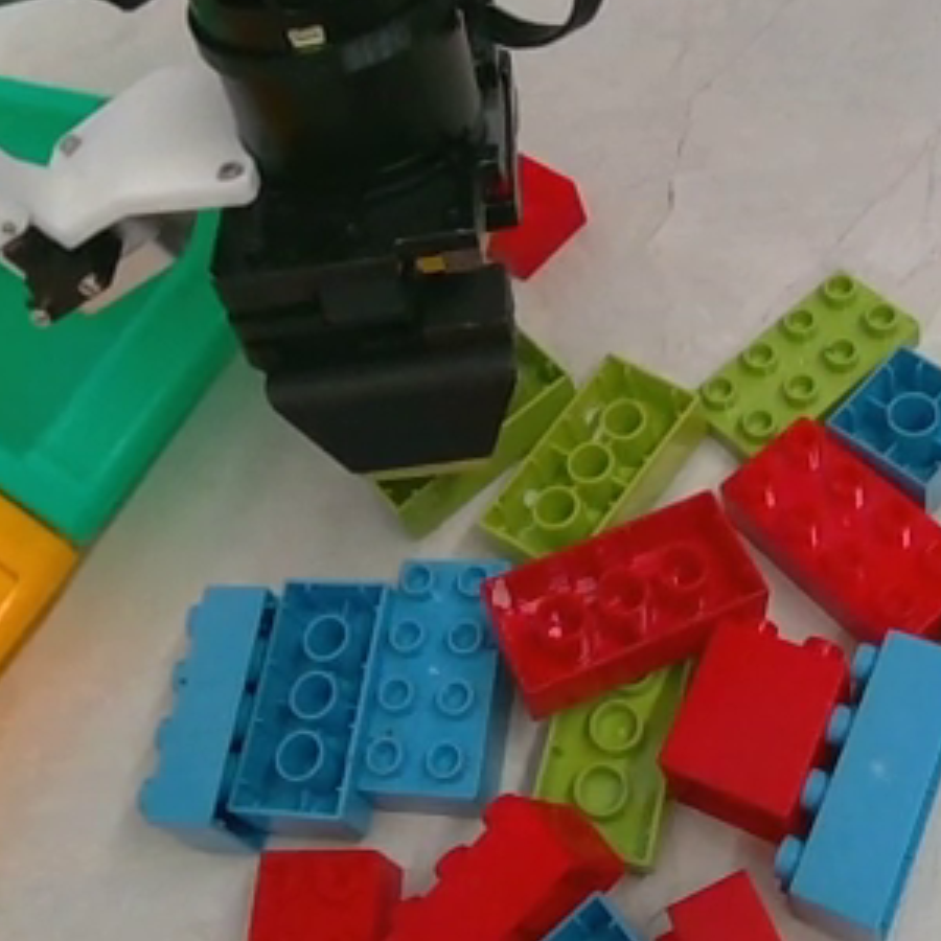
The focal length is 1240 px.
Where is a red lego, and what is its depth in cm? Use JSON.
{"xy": [625, 603], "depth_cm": 30.7}
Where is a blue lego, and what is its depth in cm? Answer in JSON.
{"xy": [842, 870], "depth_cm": 25.6}
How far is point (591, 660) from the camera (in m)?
0.301
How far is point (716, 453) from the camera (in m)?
0.356
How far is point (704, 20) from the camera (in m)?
0.459
